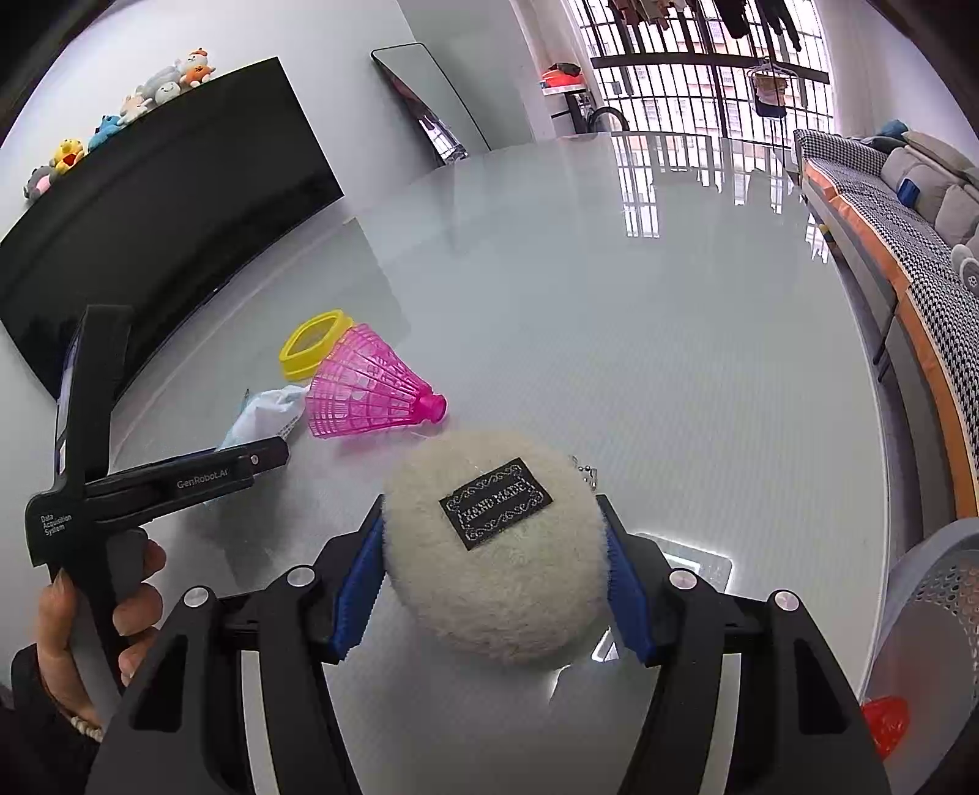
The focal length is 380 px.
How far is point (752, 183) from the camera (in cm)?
32.7
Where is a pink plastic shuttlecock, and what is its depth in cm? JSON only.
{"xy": [361, 388], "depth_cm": 18.7}
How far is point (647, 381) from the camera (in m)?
0.179
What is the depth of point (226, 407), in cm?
31.3
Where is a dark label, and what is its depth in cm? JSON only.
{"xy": [501, 498], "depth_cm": 9.6}
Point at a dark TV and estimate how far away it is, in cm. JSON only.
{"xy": [229, 180], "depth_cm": 92.5}
